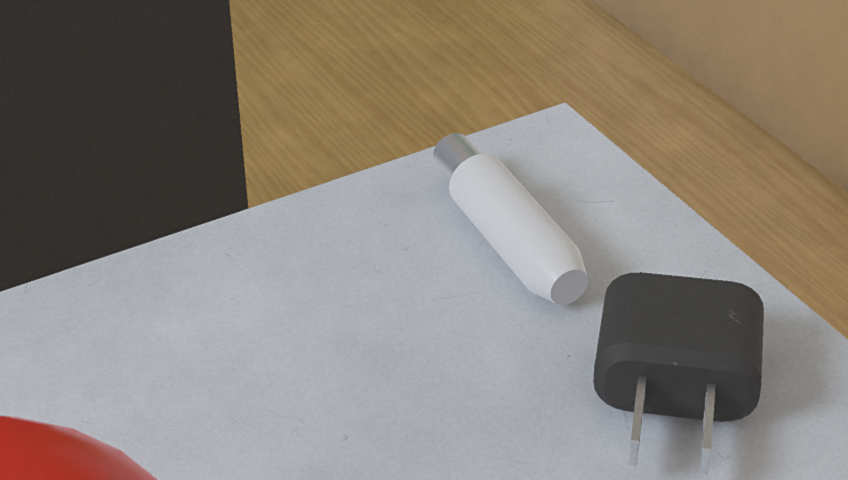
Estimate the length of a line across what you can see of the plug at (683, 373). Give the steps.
Physical size ≈ 3.1 cm
Edge pixels: (594, 365), (761, 381)
Size in the image = √((761 − 594)² + (381 − 365)²) = 168 px
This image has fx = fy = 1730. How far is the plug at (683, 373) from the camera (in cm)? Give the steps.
Depth = focal length × physical size ÷ size in the image = 1730 × 3.1 ÷ 168 = 31.9 cm
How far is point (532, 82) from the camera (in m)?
1.750
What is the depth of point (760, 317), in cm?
33.1
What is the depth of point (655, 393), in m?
0.324
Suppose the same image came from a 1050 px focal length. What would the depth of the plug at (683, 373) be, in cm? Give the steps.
Depth = focal length × physical size ÷ size in the image = 1050 × 3.1 ÷ 168 = 19.4 cm
